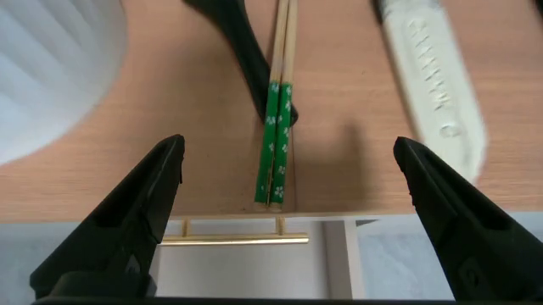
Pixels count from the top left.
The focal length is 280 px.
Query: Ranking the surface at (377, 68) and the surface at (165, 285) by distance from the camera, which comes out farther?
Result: The surface at (165, 285)
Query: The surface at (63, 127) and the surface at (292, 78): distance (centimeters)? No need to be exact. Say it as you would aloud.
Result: Sixteen centimetres
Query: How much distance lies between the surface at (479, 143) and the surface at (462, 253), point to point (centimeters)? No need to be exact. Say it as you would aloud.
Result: Thirteen centimetres
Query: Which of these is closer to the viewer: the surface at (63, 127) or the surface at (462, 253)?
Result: The surface at (462, 253)
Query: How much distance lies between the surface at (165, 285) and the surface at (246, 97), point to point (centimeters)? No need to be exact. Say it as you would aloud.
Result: Forty-five centimetres
